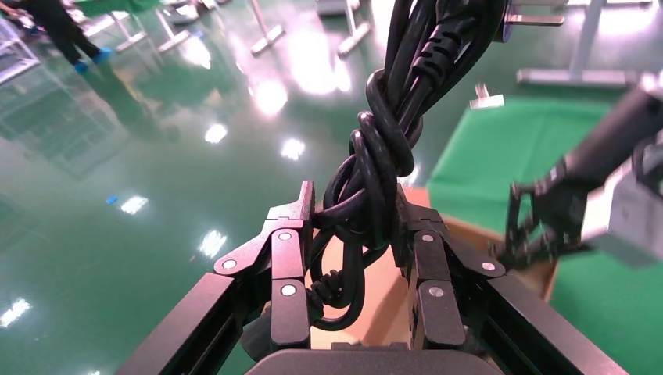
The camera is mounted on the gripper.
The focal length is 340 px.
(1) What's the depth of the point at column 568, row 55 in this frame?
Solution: 1971 mm.
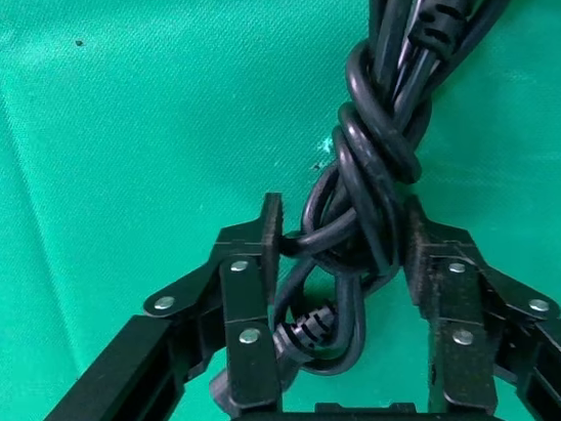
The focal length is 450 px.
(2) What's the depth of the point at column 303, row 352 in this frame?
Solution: 173 mm.
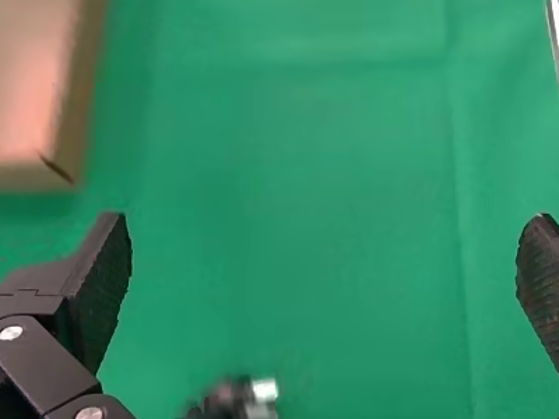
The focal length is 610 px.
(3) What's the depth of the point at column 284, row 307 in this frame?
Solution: 401 mm.
